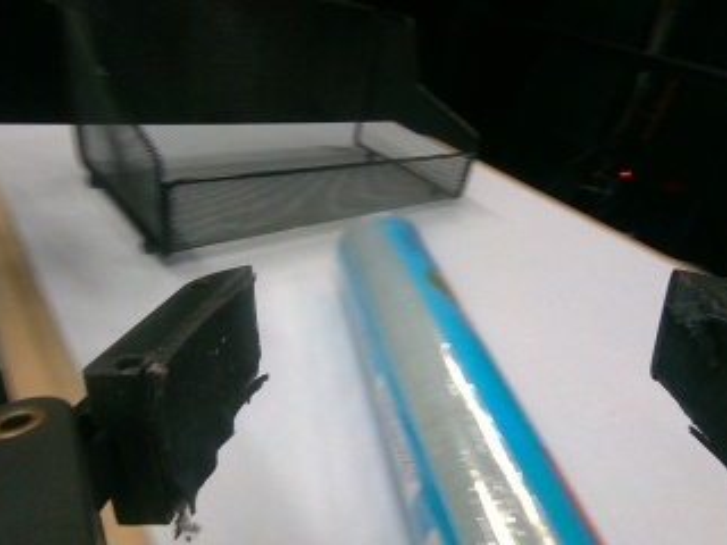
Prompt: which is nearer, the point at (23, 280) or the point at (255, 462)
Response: the point at (255, 462)

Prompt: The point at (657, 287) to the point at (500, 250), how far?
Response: approximately 6.0 in

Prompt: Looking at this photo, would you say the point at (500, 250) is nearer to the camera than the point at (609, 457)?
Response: nope

